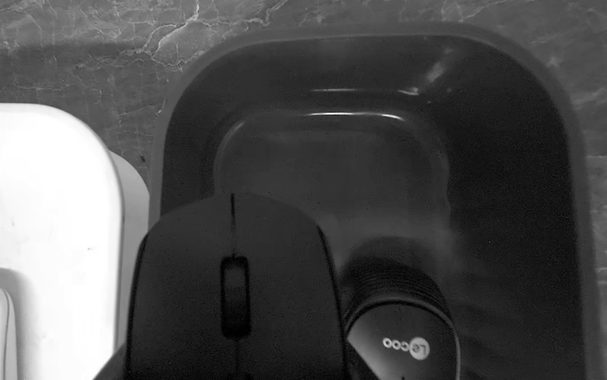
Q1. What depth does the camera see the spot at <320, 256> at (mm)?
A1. about 92 mm

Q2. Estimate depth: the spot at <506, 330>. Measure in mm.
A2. about 153 mm

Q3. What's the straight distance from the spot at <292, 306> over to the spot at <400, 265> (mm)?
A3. about 111 mm

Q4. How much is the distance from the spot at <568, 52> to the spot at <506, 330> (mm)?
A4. about 155 mm

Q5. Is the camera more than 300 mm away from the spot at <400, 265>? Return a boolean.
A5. false

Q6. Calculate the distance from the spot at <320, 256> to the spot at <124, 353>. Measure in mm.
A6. about 58 mm

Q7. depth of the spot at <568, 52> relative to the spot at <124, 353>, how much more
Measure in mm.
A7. about 140 mm

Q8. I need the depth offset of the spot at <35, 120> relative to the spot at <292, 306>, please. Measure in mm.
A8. about 26 mm

